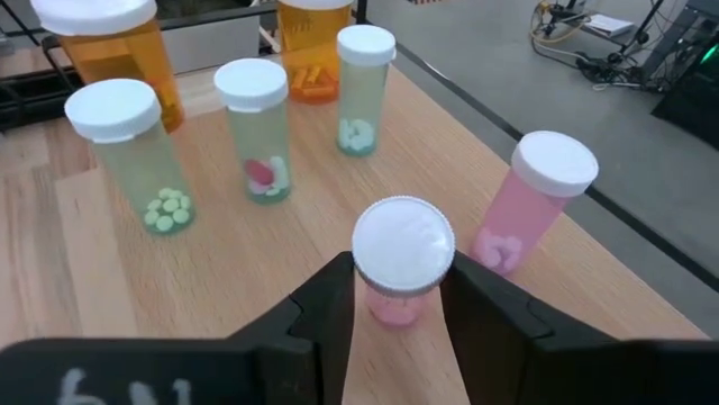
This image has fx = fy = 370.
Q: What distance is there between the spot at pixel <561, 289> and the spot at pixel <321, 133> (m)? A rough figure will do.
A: 0.15
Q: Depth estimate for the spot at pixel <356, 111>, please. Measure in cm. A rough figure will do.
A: 19
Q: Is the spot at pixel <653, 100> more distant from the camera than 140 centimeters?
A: yes
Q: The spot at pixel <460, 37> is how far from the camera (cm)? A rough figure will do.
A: 259
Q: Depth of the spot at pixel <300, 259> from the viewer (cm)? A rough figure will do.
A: 16
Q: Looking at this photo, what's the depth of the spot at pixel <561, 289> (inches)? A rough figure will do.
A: 6
